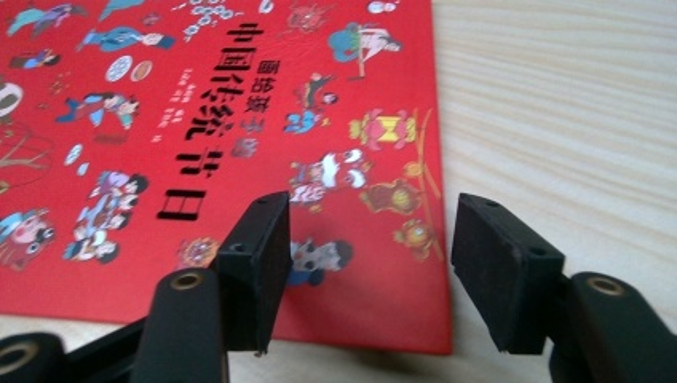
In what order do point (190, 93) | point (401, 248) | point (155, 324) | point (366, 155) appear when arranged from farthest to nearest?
point (190, 93) → point (366, 155) → point (401, 248) → point (155, 324)

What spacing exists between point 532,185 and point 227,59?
0.142 m

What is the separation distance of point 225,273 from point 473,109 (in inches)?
4.98

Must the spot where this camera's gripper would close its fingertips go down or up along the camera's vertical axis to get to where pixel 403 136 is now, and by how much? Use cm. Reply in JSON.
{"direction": "up", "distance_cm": 2.6}

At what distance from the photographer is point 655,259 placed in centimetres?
11.3

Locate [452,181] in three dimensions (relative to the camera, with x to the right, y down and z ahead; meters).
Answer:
(0.043, -0.004, 0.130)

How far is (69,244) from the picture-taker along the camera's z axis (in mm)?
105

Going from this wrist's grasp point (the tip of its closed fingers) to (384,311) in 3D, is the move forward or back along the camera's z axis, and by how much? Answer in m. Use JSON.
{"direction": "back", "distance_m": 0.021}

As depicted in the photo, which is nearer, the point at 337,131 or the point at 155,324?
the point at 155,324

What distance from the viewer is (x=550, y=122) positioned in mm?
143

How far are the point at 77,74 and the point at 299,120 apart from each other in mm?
117

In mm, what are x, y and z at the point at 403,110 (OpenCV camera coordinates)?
(25, -31, 134)

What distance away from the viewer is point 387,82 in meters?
0.144

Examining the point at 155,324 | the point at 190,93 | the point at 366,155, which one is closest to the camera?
the point at 155,324

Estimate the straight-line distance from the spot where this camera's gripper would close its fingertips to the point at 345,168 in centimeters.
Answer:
1.6

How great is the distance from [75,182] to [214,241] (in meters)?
0.061

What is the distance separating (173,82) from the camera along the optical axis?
0.156m

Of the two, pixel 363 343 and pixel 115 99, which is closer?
pixel 363 343

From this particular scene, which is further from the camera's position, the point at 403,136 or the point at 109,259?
the point at 403,136

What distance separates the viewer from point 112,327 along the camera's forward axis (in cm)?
9.3

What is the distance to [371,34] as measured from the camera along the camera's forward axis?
16.4cm

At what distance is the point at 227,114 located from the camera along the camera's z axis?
0.140 metres

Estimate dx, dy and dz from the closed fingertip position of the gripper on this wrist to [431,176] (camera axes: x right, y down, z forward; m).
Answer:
(0.022, -0.011, 0.001)

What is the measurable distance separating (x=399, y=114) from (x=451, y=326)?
7.7cm

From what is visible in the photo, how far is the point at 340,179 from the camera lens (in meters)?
0.114

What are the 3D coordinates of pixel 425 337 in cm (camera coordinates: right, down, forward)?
(2.2, 3.7, 8.8)

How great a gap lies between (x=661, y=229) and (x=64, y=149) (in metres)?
0.218
